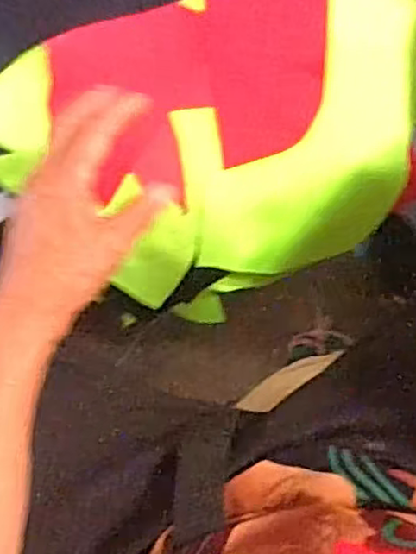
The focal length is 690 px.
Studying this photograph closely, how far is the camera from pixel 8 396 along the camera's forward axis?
38.8 cm

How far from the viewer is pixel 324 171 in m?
0.536

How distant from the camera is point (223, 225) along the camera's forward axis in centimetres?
53.7

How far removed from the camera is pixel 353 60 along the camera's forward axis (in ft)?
1.723

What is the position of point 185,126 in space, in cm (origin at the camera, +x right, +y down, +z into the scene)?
(-1.5, -11.1, 52.4)

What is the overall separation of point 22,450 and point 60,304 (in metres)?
0.086

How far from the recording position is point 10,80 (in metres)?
0.565

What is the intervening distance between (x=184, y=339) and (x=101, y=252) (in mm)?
224

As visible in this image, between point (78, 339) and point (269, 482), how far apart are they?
25.4cm

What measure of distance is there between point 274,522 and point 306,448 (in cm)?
7.5

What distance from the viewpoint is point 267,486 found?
400mm

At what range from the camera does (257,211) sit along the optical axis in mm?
538

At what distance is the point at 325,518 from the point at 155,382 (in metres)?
0.276

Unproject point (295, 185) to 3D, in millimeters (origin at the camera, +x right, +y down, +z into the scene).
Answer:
(69, -70, 536)

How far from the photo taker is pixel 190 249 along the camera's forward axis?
541 mm

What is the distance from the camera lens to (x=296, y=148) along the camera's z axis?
0.533 m

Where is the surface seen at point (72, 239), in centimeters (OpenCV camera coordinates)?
(-7.6, -2.0, 40.2)

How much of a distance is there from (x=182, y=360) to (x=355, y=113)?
0.259 meters
